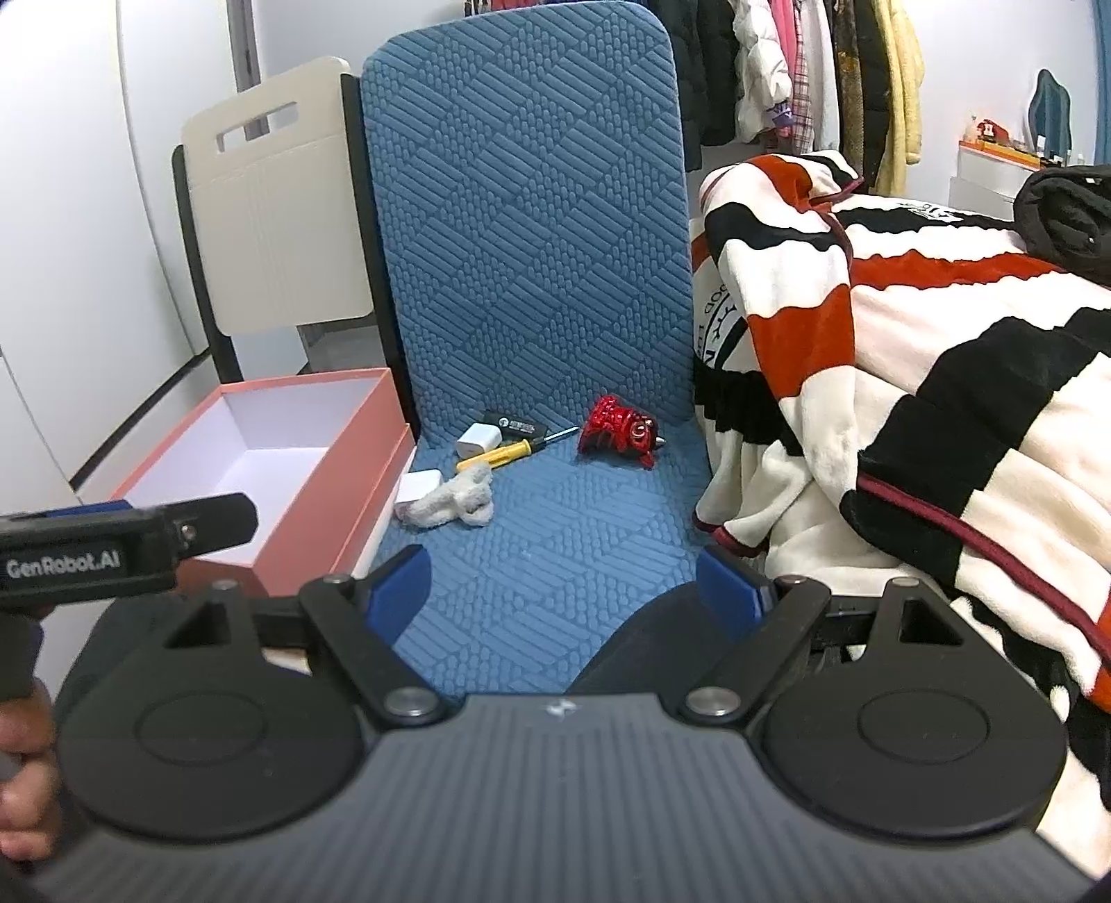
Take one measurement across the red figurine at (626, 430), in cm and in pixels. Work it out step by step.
True size: about 8.6 cm
Endpoints: (586, 421), (657, 438)
Size in pixels = sqrt((657 - 586)^2 + (438 - 421)^2) = 73 px
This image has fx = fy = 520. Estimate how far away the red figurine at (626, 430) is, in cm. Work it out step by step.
Distance = focal length * true size / size in pixels = 520 * 8.6 / 73 = 61.3 cm
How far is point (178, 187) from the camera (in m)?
0.523
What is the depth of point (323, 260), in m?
0.570
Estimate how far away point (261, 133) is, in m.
0.497
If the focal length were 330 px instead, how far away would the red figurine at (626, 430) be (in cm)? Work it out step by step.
Distance = focal length * true size / size in pixels = 330 * 8.6 / 73 = 38.9 cm
